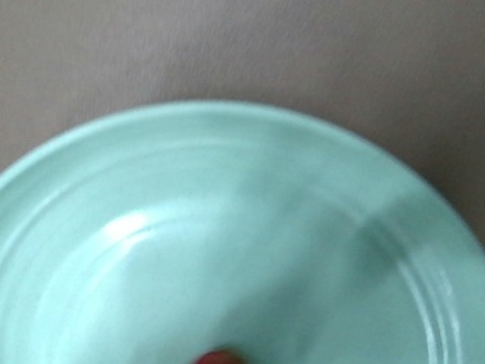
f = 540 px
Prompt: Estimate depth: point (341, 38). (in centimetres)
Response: Its depth is about 17.8 centimetres.

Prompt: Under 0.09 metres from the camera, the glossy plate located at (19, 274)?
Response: no

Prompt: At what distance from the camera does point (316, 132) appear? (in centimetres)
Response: About 15.9 centimetres from the camera.

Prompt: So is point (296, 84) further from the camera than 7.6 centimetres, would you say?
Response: yes

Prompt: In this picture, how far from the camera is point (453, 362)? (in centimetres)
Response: 17.7 centimetres, roughly.

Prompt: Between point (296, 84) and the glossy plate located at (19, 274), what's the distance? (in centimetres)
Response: Somewhere around 11.3 centimetres.

